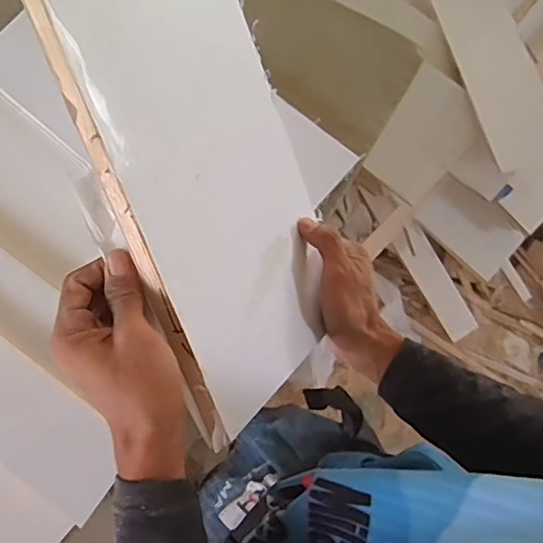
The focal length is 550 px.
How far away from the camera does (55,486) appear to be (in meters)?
0.521

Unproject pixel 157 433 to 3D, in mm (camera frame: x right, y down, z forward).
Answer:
(-73, 101, 329)

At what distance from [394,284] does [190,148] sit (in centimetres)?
112.0

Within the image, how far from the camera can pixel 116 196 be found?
1.123 ft

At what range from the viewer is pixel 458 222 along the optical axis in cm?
123.6

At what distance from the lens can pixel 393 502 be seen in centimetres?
35.3

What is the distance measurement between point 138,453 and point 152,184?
17.8 cm

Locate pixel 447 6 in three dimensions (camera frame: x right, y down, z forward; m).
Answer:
(0.333, -0.528, 1.192)

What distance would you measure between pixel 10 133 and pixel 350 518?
564 mm

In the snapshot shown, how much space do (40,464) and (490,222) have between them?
40.16 inches

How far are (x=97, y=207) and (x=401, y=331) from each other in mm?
1141

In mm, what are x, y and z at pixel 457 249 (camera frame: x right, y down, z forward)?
(379, -44, 1269)

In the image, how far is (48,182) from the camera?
0.627 m

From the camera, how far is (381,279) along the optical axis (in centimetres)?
140.9

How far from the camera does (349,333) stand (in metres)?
0.487

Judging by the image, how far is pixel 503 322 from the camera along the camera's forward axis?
1474mm

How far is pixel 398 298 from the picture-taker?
1.409 metres
